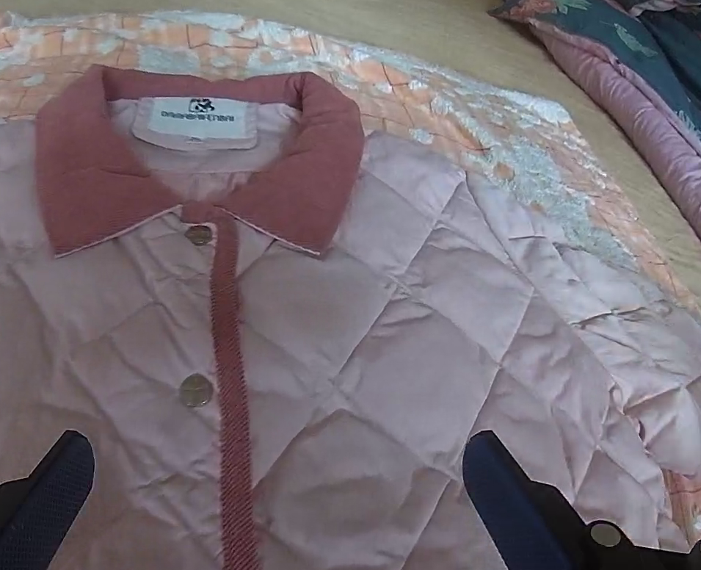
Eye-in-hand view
Question: How far is the spot at pixel (490,138) from where the picture was taken, in inches?
Answer: 16.8 inches

Question: Is the distance from the camera to the spot at pixel (317,24) greater than the distance to the spot at pixel (651,340)? Return a boolean.
Answer: True

Question: Distance of the spot at pixel (22,254) from the lens, in inches?
Answer: 7.7 inches

Question: I need the actual distance from the spot at pixel (490,138) to the spot at pixel (247,101), not the on-screen one. I need it in inches.
Answer: 9.6 inches

Question: Where along the depth axis is the spot at pixel (191,543), counting from the camera, in inches?
Answer: 5.7 inches

Question: I want to know how far the spot at pixel (40,59) is from the camera. I need it in inches.
Answer: 14.0 inches

